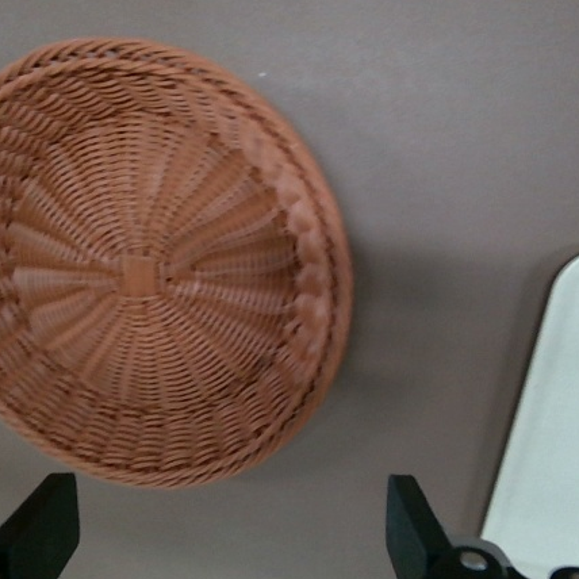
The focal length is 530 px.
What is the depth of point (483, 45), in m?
0.312
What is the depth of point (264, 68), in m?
0.336
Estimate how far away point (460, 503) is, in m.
0.398
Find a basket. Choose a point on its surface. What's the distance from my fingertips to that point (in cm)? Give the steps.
Where the fingertips would meet: at (236, 480), depth ~ 16.3 cm
Basket: at (138, 259), depth ~ 36.9 cm
Forward = object depth - fingertip depth = 36.9 - 16.3 = 20.6 cm
Right of the fingertips ~ -8.4 cm
Down from the fingertips ~ -9.0 cm
Total distance = sqrt(forward**2 + right**2 + down**2) = sqrt(20.6**2 + (-8.4)**2 + (-9.0)**2) = 24.0 cm
